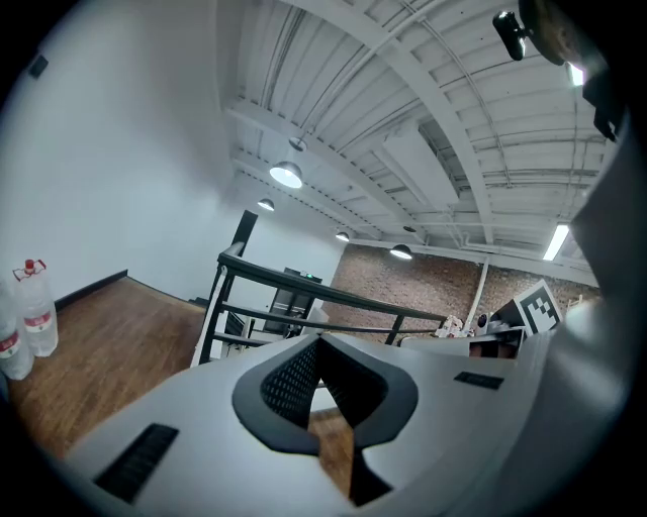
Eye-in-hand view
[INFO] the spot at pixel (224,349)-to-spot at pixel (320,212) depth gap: 346 centimetres
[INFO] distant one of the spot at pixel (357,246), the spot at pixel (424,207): The spot at pixel (357,246)
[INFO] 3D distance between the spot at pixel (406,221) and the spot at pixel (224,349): 649 centimetres
